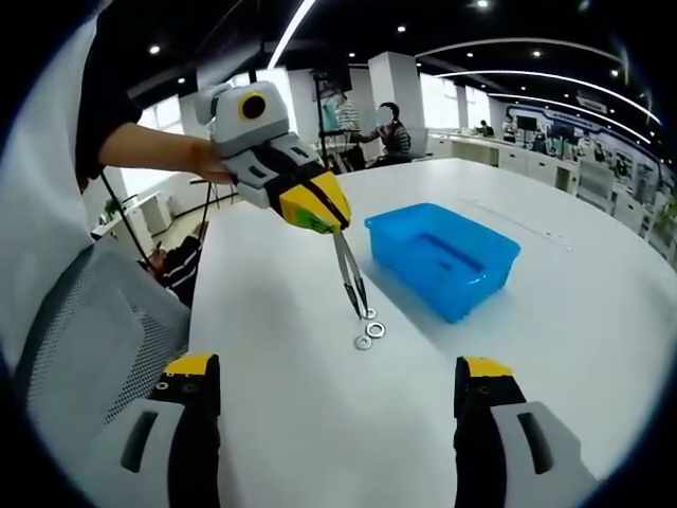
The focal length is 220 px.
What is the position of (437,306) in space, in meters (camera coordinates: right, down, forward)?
(0.097, 0.047, 0.202)

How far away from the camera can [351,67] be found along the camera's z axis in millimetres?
3444

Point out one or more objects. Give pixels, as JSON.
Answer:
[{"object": "tweezers", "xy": [349, 271]}]

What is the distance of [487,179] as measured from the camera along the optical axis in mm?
619

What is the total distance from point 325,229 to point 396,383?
0.13 meters

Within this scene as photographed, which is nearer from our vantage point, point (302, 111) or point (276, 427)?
point (276, 427)

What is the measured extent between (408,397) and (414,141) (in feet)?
7.80

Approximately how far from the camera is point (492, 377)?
0.232 ft

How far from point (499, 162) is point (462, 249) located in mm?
2601

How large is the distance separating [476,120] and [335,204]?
6.92 metres

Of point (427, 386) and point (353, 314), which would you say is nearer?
point (427, 386)

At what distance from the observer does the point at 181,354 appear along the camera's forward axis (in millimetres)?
206

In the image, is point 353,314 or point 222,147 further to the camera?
point 353,314

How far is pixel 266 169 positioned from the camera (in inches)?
6.74

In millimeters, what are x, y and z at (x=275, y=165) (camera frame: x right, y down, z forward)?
(-59, -85, 187)

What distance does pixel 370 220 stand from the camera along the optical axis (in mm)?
284

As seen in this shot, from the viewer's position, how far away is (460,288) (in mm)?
164

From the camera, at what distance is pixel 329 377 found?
0.16m
